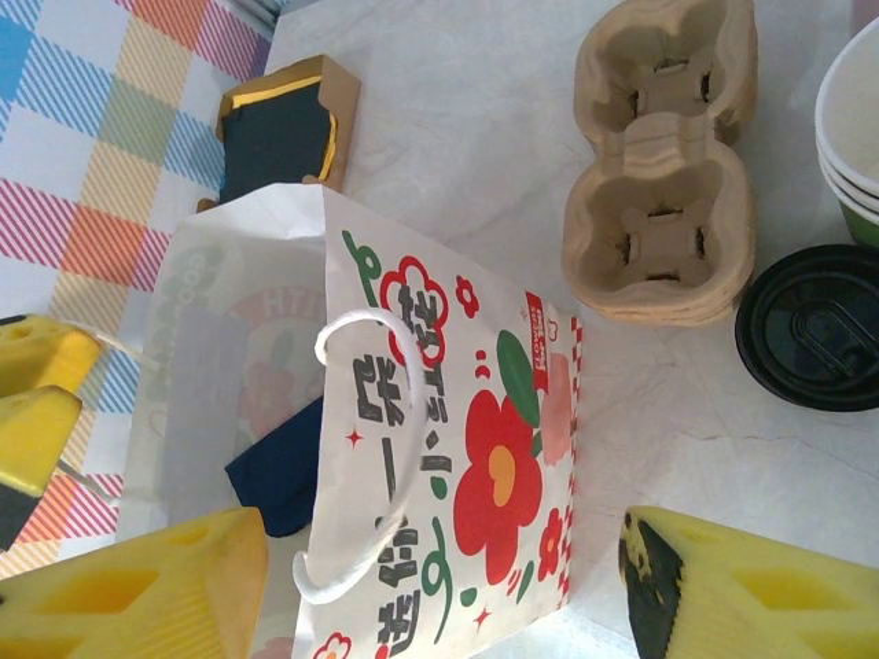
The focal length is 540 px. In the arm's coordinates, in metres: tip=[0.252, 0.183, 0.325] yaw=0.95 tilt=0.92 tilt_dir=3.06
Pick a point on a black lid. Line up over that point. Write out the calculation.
Black lid: at (806, 323)
Going straight down, the gripper lands at: (722, 501)
Offset right in the image ≈ 0.063 m
Offset up in the image ≈ 0.097 m
Image right, in the arm's axes = (cos(yaw), sin(yaw)) = (cos(0.95), sin(0.95)) = (0.582, 0.813)
Image up, in the arm's axes = (-sin(yaw), cos(yaw)) = (-0.813, 0.582)
Move = offset right · image right + offset up · image up = 0.063 · (0.582, 0.813) + 0.097 · (-0.813, 0.582) = (-0.042, 0.108) m
Target = tip + move = (0.252, 0.183) + (-0.042, 0.108) = (0.210, 0.291) m
Length of the move = √((-0.042)² + 0.108²) = 0.116 m
Already lined up (within 0.02 m)? 0.116 ≥ 0.02, so no
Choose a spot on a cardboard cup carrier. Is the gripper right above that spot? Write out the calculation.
Cardboard cup carrier: at (661, 216)
Going straight down, the gripper lands at: (722, 501)
Offset right in the image ≈ -0.003 m
Offset up in the image ≈ 0.182 m
Image right, in the arm's axes = (cos(yaw), sin(yaw)) = (cos(0.95), sin(0.95)) = (0.582, 0.813)
Image up, in the arm's axes = (-sin(yaw), cos(yaw)) = (-0.813, 0.582)
Move = offset right · image right + offset up · image up = -0.003 · (0.582, 0.813) + 0.182 · (-0.813, 0.582) = (-0.150, 0.103) m
Target = tip + move = (0.252, 0.183) + (-0.150, 0.103) = (0.102, 0.286) m
Length of the move = √((-0.150)² + 0.103²) = 0.182 m
Lined up (within 0.02 m)? 0.182 ≥ 0.02, so no
